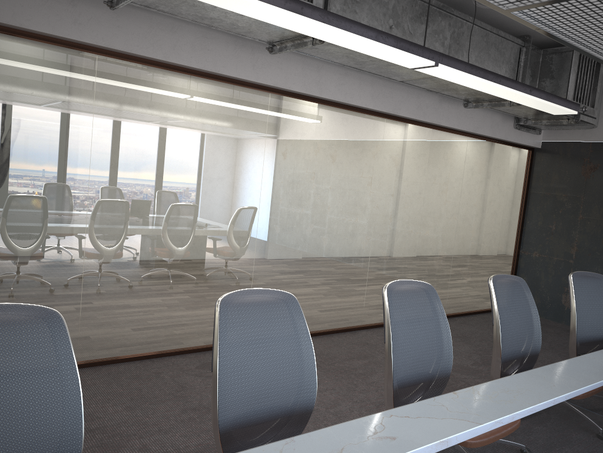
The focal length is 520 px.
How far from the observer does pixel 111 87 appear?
395 cm

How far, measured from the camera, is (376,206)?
5876 mm

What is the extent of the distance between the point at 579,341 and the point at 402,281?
6.01ft

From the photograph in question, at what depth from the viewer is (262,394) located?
2.05 m

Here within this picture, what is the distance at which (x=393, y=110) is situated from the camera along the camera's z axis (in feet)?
18.6

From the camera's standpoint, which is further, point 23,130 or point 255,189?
point 255,189

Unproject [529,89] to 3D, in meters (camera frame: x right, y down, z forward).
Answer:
(1.77, -1.06, 4.06)

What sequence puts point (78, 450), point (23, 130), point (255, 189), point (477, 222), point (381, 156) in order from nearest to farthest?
point (78, 450) → point (23, 130) → point (255, 189) → point (381, 156) → point (477, 222)

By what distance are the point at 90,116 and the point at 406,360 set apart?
288 cm

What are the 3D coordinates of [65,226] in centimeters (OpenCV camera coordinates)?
(-176, 0, 388)

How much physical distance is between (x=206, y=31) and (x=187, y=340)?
2632mm

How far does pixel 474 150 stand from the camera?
6.86 m

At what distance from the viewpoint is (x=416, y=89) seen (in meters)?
5.83

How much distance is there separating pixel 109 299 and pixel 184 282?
2.13ft

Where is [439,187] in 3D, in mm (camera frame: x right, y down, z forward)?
(1714, -488, 6510)

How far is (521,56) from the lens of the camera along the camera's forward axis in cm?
532

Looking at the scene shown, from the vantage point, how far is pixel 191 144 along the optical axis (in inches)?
174

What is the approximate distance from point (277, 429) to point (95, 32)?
9.98 feet

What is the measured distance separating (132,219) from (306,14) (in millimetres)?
2284

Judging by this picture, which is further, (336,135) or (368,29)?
(336,135)

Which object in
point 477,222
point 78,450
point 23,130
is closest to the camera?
point 78,450

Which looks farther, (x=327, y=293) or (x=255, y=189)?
(x=327, y=293)

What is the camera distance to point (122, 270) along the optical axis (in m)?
4.20
